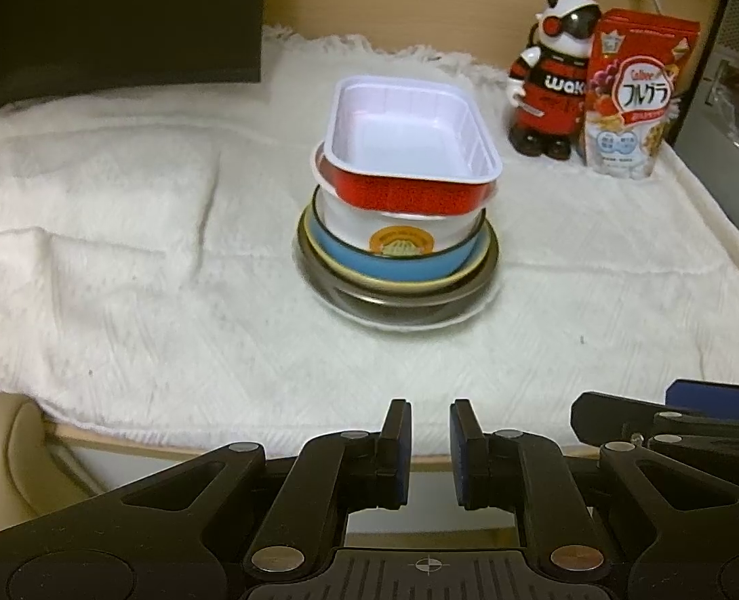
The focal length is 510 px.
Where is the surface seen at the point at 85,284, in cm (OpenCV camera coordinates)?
(-26.8, -1.3, 42.5)

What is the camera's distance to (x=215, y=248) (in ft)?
1.57

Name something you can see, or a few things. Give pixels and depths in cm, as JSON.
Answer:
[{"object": "red cereal bag", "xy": [636, 93], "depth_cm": 58.7}, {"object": "red rectangular tray", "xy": [412, 141], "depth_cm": 41.1}, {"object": "white cloth", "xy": [87, 263], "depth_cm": 43.8}, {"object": "white plate", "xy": [466, 317], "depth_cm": 42.2}, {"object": "dark plate", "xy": [398, 303], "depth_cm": 38.7}, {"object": "blue bowl", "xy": [405, 271], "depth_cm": 38.1}]

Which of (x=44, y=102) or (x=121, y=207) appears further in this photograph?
(x=44, y=102)

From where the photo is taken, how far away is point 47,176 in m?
0.49

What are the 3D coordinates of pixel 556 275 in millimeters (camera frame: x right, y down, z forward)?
(192, -25, 498)

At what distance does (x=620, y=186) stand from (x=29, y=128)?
0.82 m

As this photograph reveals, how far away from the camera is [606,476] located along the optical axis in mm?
83

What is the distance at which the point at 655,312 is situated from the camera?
47.0 cm

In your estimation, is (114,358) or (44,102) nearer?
(114,358)

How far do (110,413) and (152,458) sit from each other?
0.05 metres

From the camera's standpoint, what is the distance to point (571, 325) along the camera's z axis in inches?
17.73

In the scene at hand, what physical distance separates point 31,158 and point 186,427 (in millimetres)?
417

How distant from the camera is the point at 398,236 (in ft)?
1.19

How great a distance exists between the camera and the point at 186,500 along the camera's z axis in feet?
0.26

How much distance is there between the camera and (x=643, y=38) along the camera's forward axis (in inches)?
21.30

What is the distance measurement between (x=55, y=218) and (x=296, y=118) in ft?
1.07

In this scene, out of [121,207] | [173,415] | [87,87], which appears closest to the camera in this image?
[173,415]
